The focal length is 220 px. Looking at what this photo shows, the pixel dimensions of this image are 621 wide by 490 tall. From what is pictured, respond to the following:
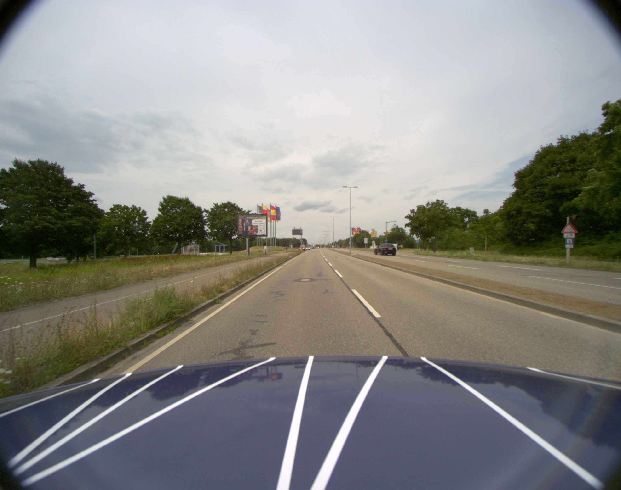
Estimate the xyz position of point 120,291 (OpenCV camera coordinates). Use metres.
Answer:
(-6.75, 1.57, 7.72)

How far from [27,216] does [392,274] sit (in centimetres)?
4179

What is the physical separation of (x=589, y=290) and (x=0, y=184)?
52178 millimetres

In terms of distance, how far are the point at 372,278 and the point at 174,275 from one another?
10.2 metres

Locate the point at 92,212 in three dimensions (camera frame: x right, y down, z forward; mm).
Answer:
(-32178, -5075, 32005)

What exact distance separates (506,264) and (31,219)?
53.4 metres

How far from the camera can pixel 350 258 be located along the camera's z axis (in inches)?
1009

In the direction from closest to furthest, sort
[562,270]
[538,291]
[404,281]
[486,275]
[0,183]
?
[538,291], [404,281], [486,275], [562,270], [0,183]

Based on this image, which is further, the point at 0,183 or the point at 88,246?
the point at 88,246

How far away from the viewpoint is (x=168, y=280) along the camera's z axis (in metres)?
10.2

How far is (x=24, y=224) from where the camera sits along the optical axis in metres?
27.7

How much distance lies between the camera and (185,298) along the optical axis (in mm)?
5322

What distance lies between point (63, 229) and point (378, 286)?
39.1 m

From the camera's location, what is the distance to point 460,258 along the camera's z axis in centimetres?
2566

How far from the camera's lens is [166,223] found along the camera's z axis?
44375 mm

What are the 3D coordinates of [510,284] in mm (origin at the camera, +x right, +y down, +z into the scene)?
(7950, 1465, 8718)

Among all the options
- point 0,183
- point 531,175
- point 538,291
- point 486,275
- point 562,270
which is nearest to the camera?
point 538,291

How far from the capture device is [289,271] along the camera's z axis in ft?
46.3

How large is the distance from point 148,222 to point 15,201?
2471 cm

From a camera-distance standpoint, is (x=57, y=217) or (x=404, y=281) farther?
(x=57, y=217)

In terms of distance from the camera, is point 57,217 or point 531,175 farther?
point 57,217

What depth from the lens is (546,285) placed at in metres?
8.46

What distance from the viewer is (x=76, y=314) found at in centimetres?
528
